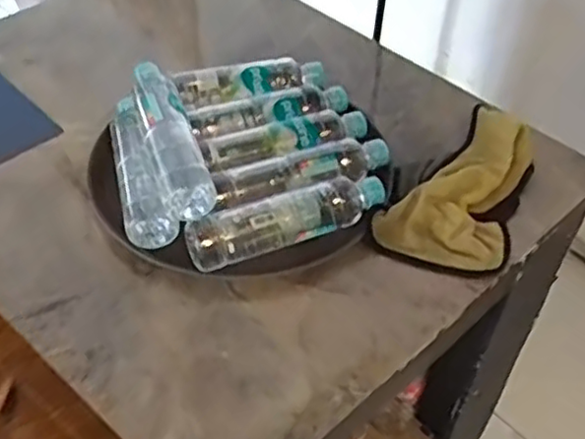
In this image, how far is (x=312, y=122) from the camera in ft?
2.74

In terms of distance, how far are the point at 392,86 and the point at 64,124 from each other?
447mm

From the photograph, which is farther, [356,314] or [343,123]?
[343,123]

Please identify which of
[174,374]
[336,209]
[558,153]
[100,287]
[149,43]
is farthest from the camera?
[149,43]

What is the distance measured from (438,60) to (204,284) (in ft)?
5.29

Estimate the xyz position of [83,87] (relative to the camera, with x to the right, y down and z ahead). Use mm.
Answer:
(-291, -184, 947)

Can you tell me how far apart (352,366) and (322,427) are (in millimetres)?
70

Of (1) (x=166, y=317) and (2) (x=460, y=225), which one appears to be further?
(2) (x=460, y=225)

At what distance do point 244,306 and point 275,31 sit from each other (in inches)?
20.10

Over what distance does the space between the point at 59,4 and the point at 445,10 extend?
4.233 feet

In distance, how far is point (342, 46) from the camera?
102.4cm

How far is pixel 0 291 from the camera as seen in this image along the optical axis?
0.67m

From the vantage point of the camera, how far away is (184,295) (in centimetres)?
68.8

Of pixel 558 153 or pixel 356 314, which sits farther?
pixel 558 153

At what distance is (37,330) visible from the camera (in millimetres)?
642

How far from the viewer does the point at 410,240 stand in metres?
0.74

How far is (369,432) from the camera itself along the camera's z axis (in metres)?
1.08

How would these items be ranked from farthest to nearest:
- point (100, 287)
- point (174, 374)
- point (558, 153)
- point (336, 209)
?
point (558, 153), point (336, 209), point (100, 287), point (174, 374)

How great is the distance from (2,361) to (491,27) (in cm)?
202.0

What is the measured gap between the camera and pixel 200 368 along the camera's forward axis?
624 millimetres

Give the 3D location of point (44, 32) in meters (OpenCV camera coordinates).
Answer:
(-0.413, -0.311, 1.132)

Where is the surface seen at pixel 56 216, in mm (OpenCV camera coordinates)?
(-265, -4, 765)

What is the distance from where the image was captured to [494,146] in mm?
866
